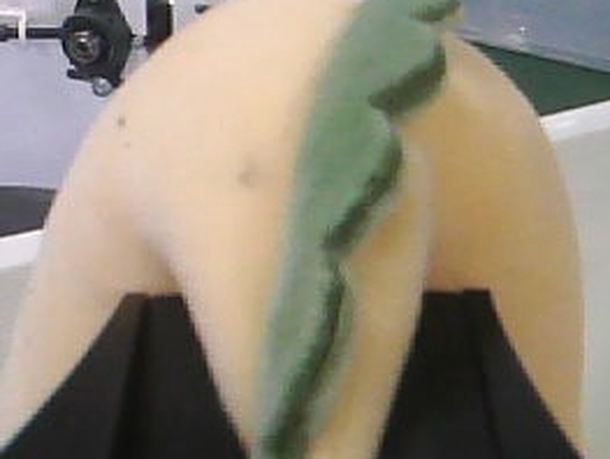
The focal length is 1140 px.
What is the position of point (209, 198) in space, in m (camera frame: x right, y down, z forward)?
(-0.009, -0.003, 0.109)

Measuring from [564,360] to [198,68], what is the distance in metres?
0.056

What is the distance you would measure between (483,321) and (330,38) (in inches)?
1.23

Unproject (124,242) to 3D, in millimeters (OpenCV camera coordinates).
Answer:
(-20, 1, 126)

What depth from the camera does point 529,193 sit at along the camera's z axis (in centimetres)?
13.7

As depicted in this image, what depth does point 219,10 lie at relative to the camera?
13.6 cm

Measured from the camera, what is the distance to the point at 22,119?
1.046m

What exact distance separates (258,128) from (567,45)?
85.5 centimetres

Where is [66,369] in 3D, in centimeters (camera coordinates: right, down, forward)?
(-2.7, 1.5, 13.0)

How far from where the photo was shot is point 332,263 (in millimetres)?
95

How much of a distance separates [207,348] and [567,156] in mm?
278

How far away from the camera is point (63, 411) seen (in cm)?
9.5

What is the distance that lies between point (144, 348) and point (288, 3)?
0.044 meters

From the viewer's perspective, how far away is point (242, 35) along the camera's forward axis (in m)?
0.125

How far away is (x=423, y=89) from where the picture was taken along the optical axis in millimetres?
109

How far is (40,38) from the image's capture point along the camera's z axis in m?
0.996

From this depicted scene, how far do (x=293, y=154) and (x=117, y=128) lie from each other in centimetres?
3.5

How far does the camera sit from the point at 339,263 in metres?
0.095
